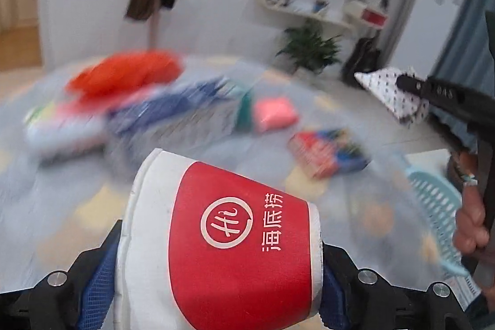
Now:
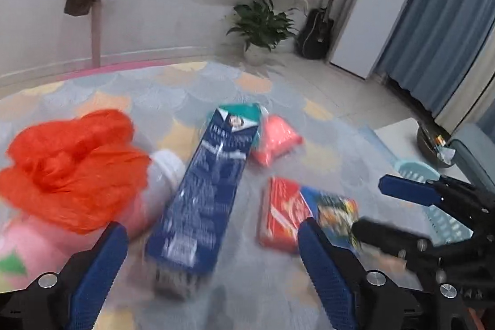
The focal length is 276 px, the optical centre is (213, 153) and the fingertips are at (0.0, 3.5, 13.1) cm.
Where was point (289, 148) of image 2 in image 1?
[287, 124]
